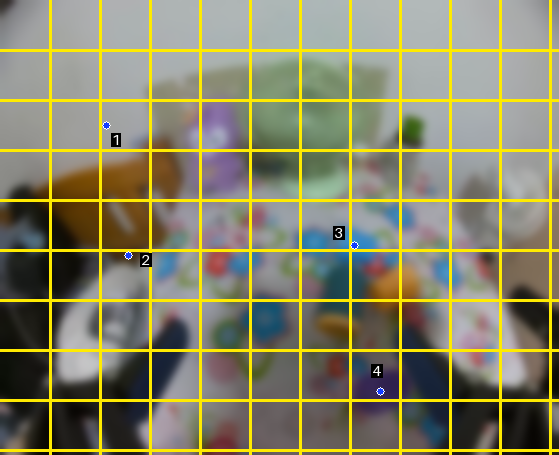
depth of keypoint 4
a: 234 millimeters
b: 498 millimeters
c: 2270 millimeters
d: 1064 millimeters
a: 234 millimeters
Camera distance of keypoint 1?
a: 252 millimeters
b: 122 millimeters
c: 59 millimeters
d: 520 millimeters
d: 520 millimeters
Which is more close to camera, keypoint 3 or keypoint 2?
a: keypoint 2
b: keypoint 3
b: keypoint 3
